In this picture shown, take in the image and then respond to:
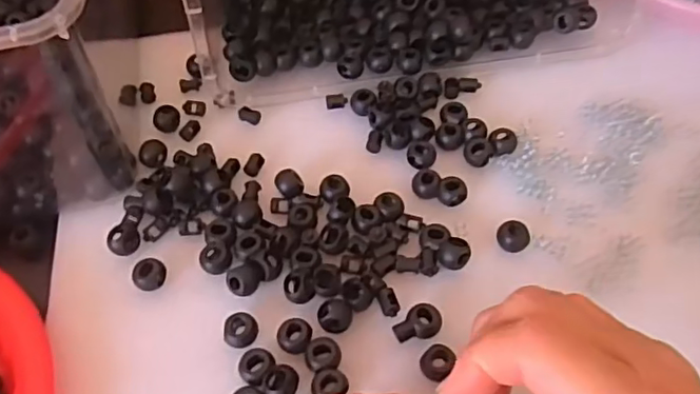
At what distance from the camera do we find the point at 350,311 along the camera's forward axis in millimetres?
322

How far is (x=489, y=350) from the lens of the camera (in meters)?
0.217

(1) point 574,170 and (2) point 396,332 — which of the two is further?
(1) point 574,170

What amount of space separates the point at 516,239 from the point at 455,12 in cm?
17.0

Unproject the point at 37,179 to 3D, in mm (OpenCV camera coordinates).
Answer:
(-180, -10, 364)

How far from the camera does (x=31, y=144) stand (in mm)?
378

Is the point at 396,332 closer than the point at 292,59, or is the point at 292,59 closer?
the point at 396,332

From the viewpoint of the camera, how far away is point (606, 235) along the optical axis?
351 mm

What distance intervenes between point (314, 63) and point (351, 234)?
0.454 ft

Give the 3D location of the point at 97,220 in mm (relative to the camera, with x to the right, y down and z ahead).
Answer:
(-148, 14, 369)

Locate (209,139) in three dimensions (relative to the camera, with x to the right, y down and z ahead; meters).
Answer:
(-0.089, -0.036, 0.400)

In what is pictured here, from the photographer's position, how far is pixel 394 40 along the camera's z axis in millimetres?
426

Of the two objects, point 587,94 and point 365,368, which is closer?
point 365,368

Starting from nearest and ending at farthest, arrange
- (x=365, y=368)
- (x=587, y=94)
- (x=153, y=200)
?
(x=365, y=368), (x=153, y=200), (x=587, y=94)

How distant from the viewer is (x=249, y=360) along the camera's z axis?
0.309 metres

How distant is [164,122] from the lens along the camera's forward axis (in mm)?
406

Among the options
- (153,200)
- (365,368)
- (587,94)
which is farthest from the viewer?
(587,94)

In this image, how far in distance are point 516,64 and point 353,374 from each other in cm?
23.9

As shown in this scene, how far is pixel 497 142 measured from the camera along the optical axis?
0.387 metres

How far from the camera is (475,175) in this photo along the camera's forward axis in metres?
0.379

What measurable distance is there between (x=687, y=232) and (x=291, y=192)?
225 mm

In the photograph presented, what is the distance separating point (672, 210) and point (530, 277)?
95mm
